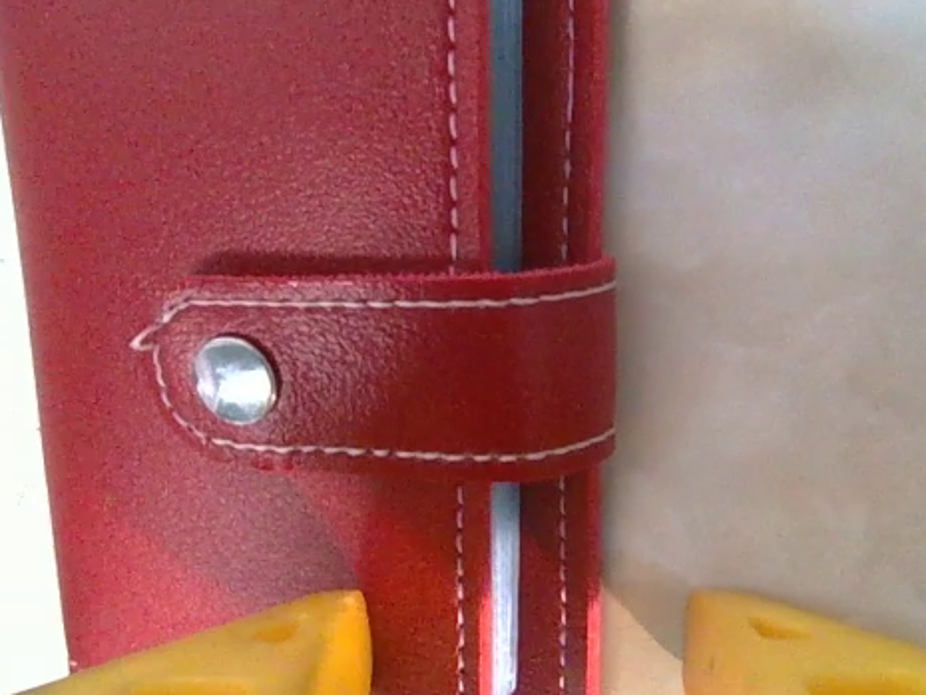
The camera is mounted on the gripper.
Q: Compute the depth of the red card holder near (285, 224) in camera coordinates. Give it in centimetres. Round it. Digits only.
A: 8
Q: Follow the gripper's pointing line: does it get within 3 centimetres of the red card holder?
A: no
